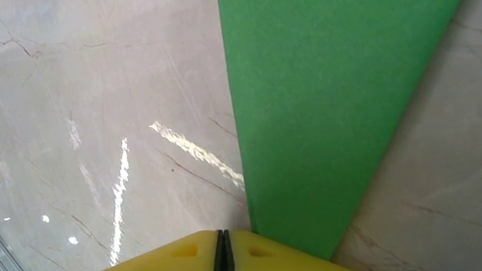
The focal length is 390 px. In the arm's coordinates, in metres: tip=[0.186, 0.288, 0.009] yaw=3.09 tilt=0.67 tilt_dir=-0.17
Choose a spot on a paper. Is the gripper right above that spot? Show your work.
Paper: pixel (342, 43)
Spot straight below the gripper: (231, 243)
Error right in the picture ≈ 0.023 m
Error up in the picture ≈ 0.053 m
Picture right, in the arm's axes = (cos(yaw), sin(yaw)) = (cos(3.09), sin(3.09)) = (-0.999, 0.052)
Picture up, in the arm's axes = (-sin(yaw), cos(yaw)) = (-0.052, -0.999)
Move = error right × picture right + error up × picture up = 0.023 × (-0.999, 0.052) + 0.053 × (-0.052, -0.999) = (-0.026, -0.052) m
New position = tip + move = (0.186, 0.288) + (-0.026, -0.052) = (0.160, 0.236) m
Length of the move = √((-0.026)² + (-0.052)²) = 0.058 m
Lined up (within 0.02 m)? 0.058 ≥ 0.02, so no
